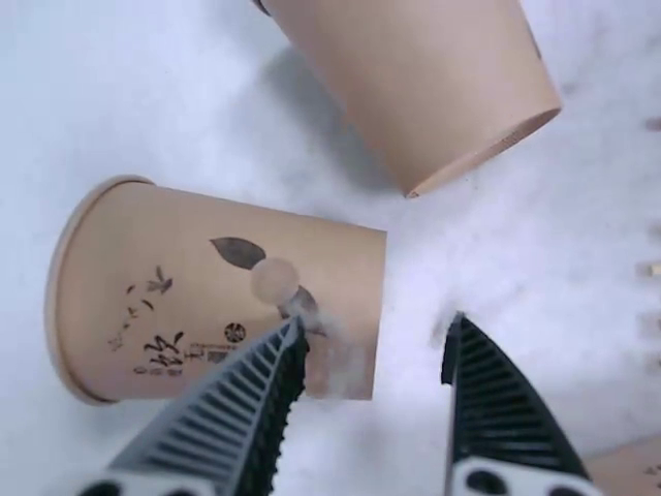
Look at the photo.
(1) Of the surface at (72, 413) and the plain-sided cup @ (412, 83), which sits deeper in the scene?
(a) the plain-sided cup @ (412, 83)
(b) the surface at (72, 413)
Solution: b
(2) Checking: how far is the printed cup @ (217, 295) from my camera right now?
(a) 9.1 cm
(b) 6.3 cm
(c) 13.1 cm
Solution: c
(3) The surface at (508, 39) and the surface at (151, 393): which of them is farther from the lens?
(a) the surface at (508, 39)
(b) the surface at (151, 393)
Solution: b
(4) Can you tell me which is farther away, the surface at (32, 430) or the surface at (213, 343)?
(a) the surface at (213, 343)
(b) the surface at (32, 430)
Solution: b
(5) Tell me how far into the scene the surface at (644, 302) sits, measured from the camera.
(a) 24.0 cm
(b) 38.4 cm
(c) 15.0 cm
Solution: c
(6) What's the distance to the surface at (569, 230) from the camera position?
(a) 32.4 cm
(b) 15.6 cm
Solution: b
